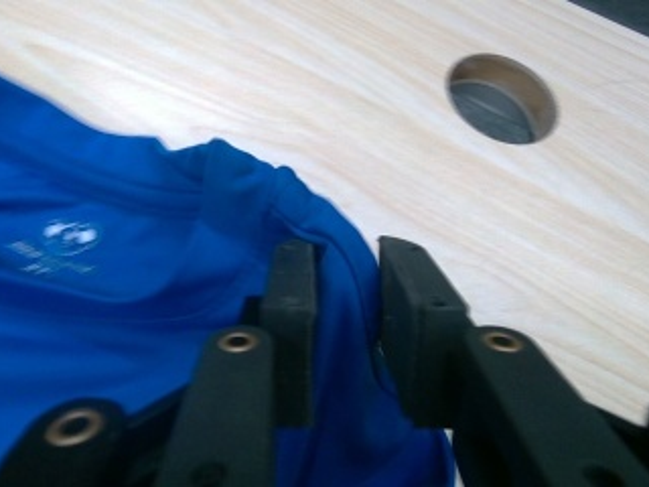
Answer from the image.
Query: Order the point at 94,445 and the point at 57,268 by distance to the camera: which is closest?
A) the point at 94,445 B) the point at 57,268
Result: A) the point at 94,445
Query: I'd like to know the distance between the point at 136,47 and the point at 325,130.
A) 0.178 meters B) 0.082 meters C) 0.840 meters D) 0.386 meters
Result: B) 0.082 meters
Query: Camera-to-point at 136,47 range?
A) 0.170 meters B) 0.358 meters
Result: A) 0.170 meters
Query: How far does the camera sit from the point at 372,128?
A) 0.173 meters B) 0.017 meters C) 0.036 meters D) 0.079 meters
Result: A) 0.173 meters
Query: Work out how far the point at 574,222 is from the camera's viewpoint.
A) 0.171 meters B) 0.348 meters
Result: A) 0.171 meters
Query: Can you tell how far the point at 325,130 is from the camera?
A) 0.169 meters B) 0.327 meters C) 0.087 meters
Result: A) 0.169 meters
